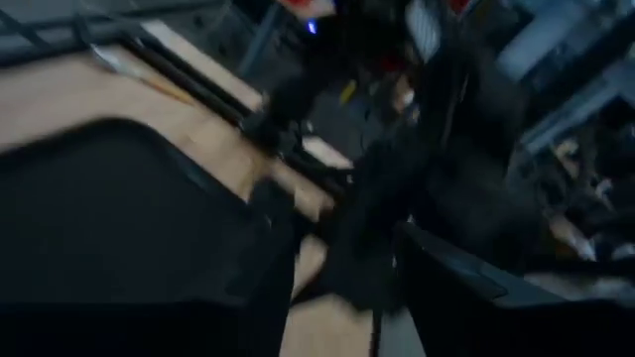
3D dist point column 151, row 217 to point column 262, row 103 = 431 mm
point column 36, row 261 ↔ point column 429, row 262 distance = 437 mm
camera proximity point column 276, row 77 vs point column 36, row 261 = point column 36, row 261
